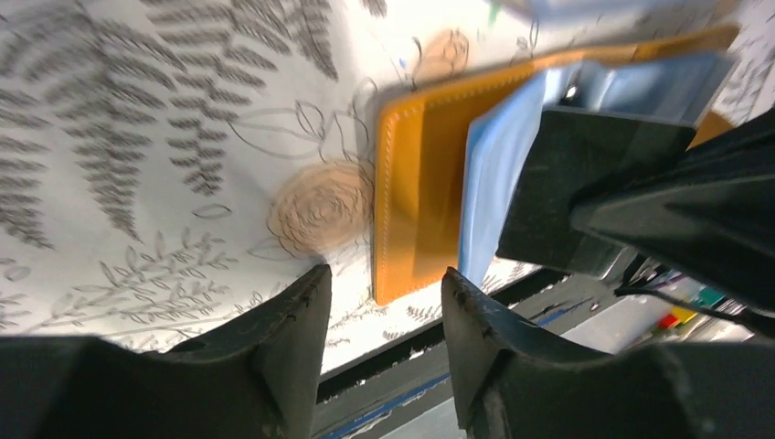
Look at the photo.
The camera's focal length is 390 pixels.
If you nudge a selection box from the wallet at (426, 119) to the glossy dark card at (593, 150) on this image using arrow keys, do you press left or right?
=> right
Which direction, as seen by the camera, would carry the glossy dark card at (593, 150) away from the wallet at (426, 119) rather than toward it: left or right?
=> right
